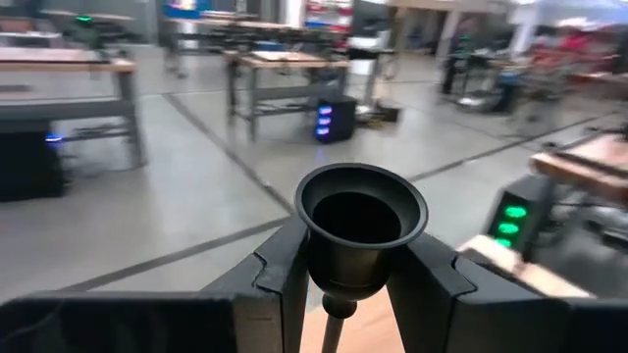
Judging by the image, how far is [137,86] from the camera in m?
4.77

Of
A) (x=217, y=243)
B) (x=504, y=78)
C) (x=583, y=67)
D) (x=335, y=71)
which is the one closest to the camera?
(x=217, y=243)

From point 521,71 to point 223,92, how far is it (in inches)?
178.35

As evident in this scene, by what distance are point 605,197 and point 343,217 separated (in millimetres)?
1539

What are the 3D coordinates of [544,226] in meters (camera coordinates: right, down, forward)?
(1.182, 0.249, 1.631)

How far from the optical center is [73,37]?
7.267 feet

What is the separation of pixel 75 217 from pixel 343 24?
136.88 inches

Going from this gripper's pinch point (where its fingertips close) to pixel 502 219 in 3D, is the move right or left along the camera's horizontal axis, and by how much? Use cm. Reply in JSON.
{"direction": "right", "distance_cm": 110.1}

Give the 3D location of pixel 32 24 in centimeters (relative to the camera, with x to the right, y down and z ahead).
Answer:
(-203.3, -111.4, 226.4)

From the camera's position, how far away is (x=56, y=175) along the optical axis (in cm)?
209.7

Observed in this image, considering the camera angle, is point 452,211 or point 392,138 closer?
point 452,211

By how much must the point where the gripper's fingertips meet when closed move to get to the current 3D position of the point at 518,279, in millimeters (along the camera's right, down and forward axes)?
(407, 189, 540)

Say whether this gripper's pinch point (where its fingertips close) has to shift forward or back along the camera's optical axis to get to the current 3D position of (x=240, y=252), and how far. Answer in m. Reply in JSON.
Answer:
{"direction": "forward", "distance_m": 1.784}

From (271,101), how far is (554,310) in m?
3.86

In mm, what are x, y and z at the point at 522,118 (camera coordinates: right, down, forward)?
(3054, -901, 4660)

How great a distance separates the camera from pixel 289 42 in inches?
146.23

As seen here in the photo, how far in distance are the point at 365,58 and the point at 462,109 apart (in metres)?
2.35

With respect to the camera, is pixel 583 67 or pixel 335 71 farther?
pixel 583 67

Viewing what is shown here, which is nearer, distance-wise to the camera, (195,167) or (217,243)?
(217,243)

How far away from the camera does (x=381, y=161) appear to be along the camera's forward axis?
3.30 metres

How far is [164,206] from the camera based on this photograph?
7.268 feet

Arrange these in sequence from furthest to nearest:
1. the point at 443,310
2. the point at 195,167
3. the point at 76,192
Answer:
the point at 195,167, the point at 76,192, the point at 443,310

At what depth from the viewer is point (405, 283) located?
0.08 m

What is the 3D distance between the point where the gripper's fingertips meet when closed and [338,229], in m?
0.009

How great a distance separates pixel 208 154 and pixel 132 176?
708 mm

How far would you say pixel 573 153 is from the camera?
56.65 inches

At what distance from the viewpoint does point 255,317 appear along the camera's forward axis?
4.6 cm
